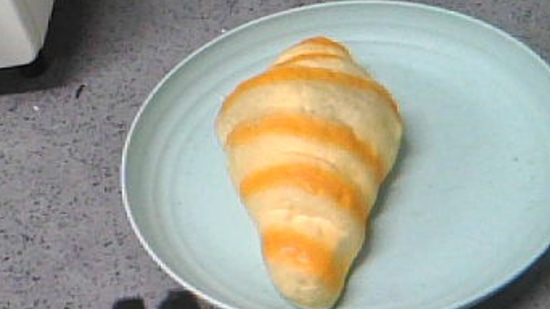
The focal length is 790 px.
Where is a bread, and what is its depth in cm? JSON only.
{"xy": [309, 132], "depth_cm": 33.5}
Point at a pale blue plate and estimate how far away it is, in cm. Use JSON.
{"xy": [484, 185], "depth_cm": 34.5}
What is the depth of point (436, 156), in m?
0.363
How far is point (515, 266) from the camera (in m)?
0.291
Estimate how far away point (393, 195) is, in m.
0.354
